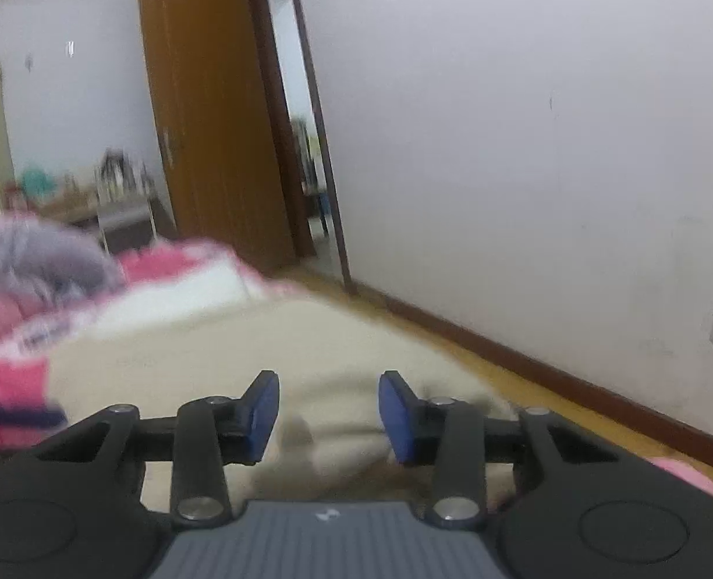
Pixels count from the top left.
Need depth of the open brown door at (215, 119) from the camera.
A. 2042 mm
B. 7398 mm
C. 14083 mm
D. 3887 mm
A
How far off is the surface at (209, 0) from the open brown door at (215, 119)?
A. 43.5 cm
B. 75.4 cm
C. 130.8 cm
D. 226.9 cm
B
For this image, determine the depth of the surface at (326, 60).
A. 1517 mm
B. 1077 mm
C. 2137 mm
A
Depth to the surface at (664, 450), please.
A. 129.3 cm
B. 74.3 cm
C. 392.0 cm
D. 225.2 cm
B
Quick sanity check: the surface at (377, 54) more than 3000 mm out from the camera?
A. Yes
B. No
B
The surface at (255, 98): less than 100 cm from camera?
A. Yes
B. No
B
